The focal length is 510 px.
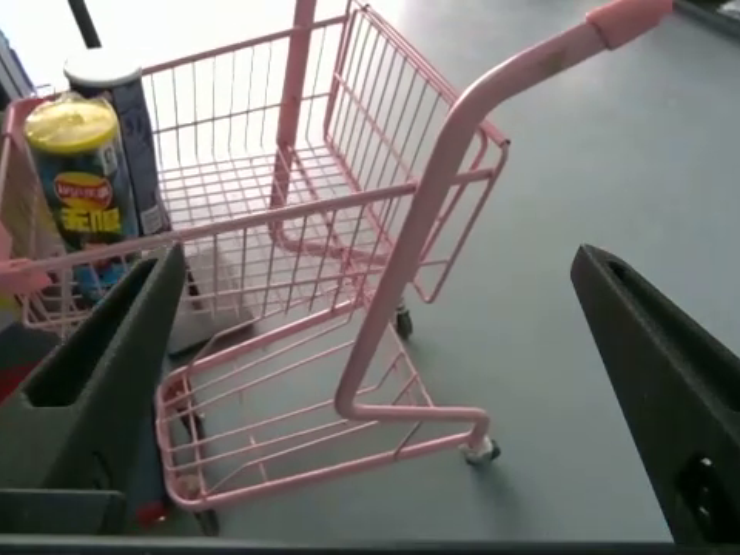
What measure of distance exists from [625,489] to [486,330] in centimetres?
43.2

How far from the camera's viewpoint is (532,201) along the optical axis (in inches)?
62.47

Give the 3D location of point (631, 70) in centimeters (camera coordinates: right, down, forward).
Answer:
(107.2, -85.1, 215.1)

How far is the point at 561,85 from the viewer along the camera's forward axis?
80.81 inches

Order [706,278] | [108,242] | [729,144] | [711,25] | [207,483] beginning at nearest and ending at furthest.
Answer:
1. [108,242]
2. [207,483]
3. [706,278]
4. [729,144]
5. [711,25]

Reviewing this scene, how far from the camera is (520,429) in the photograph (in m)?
1.12

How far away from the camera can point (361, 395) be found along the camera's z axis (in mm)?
1137

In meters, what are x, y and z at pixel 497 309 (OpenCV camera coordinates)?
(0.325, 0.082, 1.318)

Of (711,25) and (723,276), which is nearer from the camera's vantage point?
(723,276)

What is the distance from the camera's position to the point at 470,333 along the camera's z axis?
4.156 ft

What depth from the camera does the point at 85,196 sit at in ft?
1.34

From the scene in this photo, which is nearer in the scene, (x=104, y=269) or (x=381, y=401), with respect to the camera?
(x=104, y=269)

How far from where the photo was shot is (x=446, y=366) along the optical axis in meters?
1.21

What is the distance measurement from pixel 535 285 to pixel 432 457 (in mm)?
558

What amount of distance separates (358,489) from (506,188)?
1029 mm

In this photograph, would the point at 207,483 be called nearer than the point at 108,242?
No

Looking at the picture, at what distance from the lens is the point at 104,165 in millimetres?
398

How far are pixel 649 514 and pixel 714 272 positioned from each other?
29.79 inches

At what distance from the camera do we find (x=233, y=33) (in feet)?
7.81

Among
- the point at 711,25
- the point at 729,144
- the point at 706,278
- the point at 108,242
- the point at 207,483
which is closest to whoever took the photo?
the point at 108,242

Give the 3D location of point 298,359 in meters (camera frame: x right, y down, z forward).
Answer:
(-0.165, 0.194, 1.179)

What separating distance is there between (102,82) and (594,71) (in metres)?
2.15

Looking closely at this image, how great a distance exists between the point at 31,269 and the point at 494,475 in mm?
932
